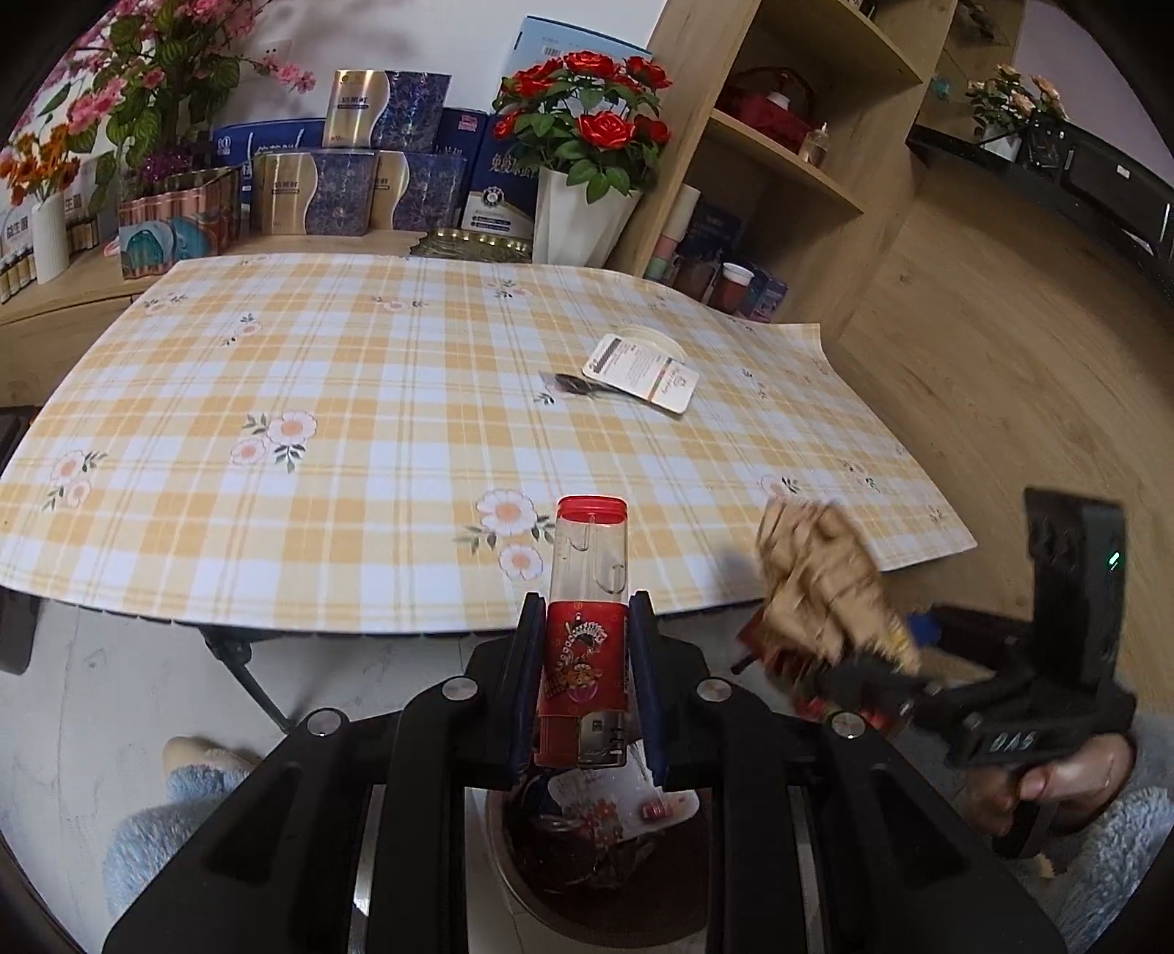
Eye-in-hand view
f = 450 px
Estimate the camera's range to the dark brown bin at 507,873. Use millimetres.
239 mm
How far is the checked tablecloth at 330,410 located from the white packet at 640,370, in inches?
11.4 in
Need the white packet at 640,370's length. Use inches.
4.3 in
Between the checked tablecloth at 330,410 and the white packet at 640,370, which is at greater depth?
the white packet
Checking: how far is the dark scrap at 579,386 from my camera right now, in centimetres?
41.7 cm
